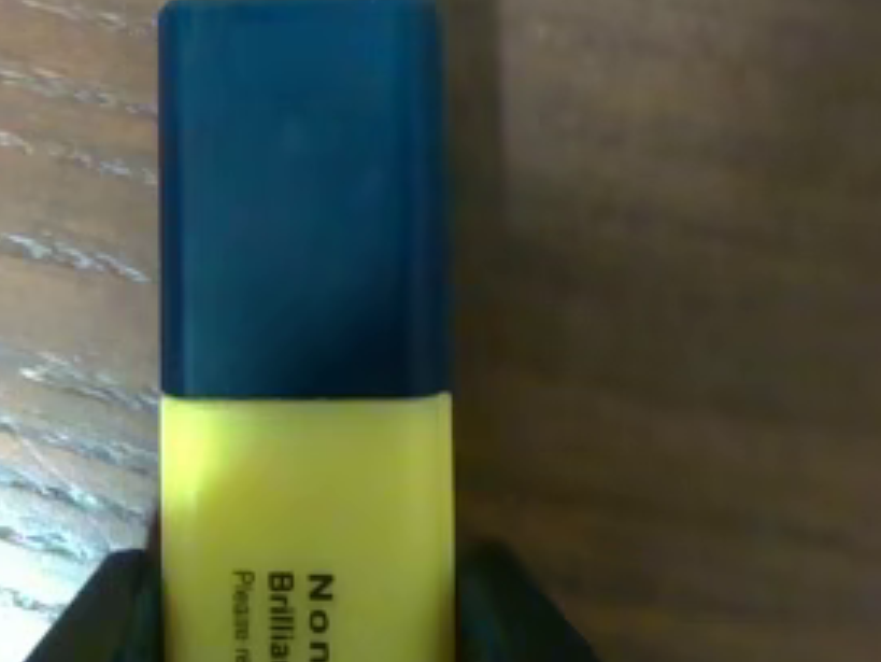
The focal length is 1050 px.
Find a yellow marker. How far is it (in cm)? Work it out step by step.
Position in the image: (308, 434)
Opposite edges: (162, 410), (450, 410)
Size in the image = 450 - 162 = 288 px
Real size ≈ 2.3 cm
Distance from the camera = focal length * real size / size in the image = 1050 * 2.3 / 288 = 8.4 cm
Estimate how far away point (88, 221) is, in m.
0.103
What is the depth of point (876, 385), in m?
0.099
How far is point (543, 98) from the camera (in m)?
0.101
